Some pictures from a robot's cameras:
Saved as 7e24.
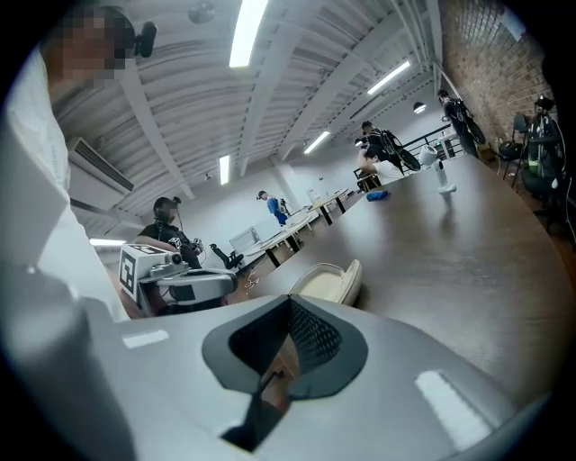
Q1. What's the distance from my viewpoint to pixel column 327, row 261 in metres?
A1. 0.45 meters

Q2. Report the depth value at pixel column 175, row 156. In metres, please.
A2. 2.02 meters

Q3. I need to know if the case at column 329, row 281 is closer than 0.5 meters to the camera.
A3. yes

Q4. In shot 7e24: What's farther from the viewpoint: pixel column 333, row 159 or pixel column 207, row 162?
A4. pixel column 333, row 159

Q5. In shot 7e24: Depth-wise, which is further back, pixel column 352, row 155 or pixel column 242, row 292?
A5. pixel column 352, row 155

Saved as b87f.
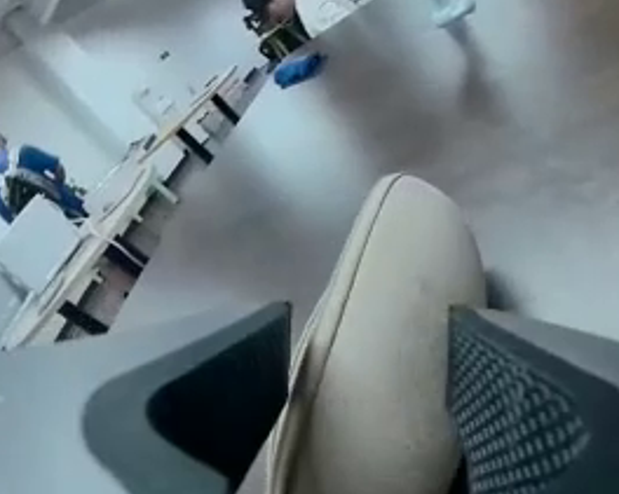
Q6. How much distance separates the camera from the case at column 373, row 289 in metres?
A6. 0.13 meters

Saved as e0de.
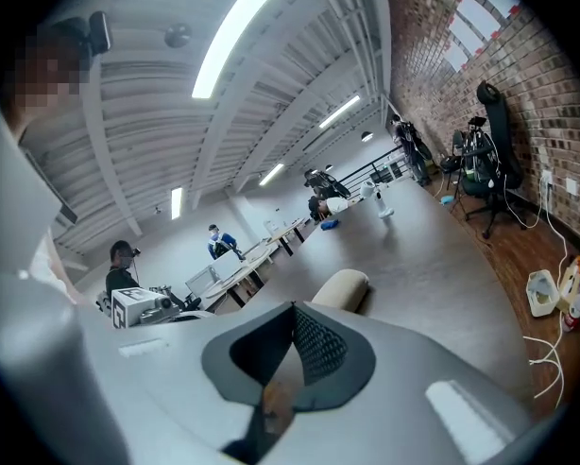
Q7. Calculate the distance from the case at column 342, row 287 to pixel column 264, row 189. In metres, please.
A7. 5.82 meters

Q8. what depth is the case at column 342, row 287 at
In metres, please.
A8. 0.27 meters

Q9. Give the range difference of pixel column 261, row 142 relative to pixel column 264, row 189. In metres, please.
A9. -2.24 meters

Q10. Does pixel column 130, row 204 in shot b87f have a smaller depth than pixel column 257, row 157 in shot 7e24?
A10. yes

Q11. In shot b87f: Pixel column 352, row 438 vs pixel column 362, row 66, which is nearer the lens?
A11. pixel column 352, row 438

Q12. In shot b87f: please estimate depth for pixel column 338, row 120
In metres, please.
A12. 0.47 meters

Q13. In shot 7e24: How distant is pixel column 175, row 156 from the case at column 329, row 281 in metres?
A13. 3.31 meters

